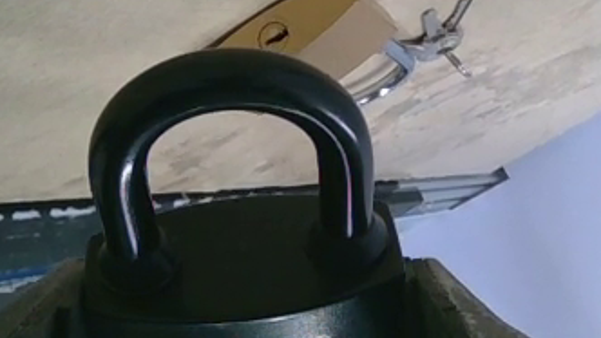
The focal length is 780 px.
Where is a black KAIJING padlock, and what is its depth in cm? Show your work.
Location: (239, 297)
Edges: (87, 255), (400, 255)
Size in pixels = 400 - 87 = 313 px
Physical size ≈ 5.2 cm
Depth = focal length * physical size / size in pixels = 780 * 5.2 / 313 = 13.0 cm
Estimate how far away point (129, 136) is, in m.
0.111
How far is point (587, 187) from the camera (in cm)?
78.2
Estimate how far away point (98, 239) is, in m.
0.134
